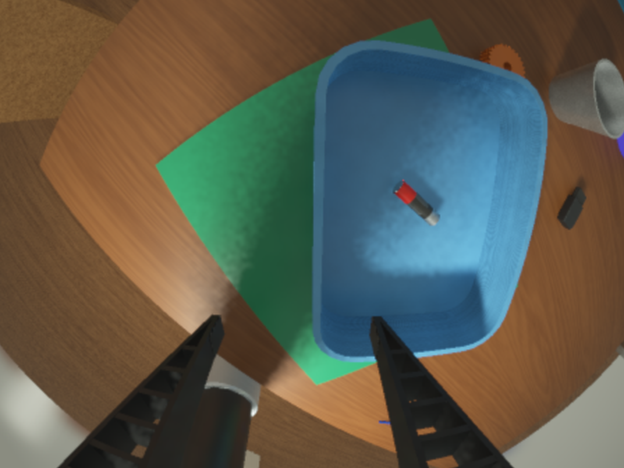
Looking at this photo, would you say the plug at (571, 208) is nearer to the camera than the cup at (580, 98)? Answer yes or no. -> No
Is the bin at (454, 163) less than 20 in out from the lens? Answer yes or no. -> Yes
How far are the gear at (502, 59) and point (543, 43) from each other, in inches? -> 3.9 in
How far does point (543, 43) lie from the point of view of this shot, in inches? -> 7.0 in
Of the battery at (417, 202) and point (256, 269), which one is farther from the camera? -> Point (256, 269)
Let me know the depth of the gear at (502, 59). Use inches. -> 7.0 in
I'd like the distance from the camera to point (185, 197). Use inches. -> 9.5 in
